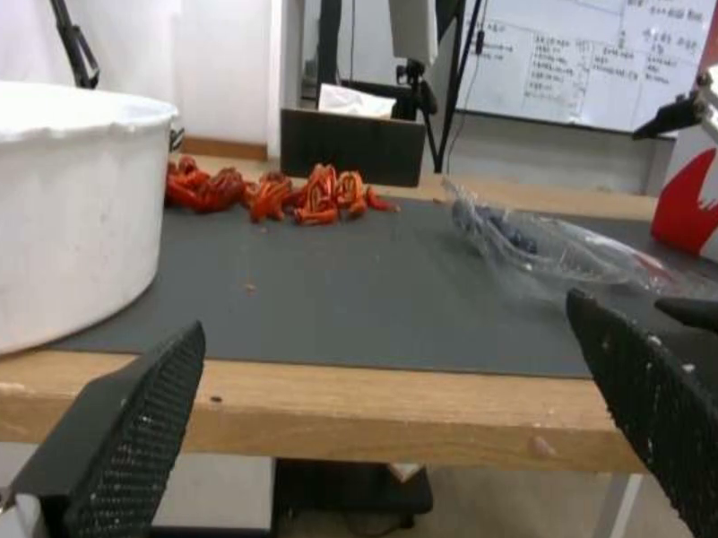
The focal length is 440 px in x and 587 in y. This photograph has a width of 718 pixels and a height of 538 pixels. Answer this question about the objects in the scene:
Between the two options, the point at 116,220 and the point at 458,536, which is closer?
the point at 116,220

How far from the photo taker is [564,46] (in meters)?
2.593

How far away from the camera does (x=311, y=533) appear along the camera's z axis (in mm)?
1182

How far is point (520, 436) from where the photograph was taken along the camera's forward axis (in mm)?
215

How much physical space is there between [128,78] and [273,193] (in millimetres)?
503

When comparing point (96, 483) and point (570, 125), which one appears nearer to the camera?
point (96, 483)

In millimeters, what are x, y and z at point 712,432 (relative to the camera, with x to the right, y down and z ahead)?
(59, 20, 73)

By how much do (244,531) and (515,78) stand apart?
2.395 meters

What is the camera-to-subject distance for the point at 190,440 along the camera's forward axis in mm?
203

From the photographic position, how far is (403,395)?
0.225 metres

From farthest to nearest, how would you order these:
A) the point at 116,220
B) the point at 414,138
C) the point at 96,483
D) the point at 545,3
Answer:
1. the point at 545,3
2. the point at 414,138
3. the point at 116,220
4. the point at 96,483

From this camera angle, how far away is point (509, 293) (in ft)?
1.173

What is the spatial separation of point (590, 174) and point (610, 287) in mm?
3268

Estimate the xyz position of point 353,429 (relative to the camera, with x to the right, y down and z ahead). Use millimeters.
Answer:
(-3, 58, 208)

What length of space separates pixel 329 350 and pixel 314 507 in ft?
3.423

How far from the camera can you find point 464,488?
137.9cm

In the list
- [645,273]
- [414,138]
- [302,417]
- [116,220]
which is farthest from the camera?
[414,138]

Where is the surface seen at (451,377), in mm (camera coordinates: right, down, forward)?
(51, 46, 245)

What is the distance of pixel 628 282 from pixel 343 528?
101.1 cm

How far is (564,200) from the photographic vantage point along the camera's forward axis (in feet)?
2.470

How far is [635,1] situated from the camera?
100.04 inches

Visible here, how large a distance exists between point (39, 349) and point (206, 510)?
98.3 centimetres

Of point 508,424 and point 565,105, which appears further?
point 565,105
